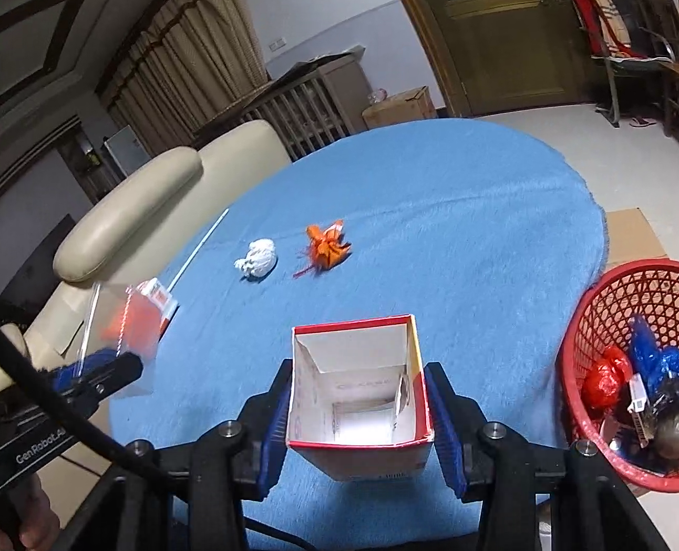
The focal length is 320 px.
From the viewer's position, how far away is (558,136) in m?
1.56

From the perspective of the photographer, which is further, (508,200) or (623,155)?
(623,155)

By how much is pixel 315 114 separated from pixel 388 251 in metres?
2.16

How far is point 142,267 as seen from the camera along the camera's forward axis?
74.9 centimetres

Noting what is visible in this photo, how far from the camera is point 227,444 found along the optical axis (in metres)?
0.07

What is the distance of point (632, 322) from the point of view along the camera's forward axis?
0.849 feet

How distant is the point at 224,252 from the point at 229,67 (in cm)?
308.2

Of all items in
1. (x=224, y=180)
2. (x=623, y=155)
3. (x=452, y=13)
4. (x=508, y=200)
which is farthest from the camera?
(x=452, y=13)

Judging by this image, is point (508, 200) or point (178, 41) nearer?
point (508, 200)

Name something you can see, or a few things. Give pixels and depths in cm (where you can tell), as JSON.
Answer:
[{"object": "open red-and-white carton", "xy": [358, 380], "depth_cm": 14.1}, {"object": "red mesh basket", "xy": [663, 267]}]

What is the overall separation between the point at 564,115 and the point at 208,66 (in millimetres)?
3360

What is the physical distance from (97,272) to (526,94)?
289.2cm

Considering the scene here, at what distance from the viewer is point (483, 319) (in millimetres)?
244

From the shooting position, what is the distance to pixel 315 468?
215 mm

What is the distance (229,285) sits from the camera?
0.51 m

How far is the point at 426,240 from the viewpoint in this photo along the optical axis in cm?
35.7

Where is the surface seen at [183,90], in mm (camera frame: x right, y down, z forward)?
(-1851, -2160, 3016)

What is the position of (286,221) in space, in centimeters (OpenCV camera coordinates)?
(-9.9, -10.0, 59.2)
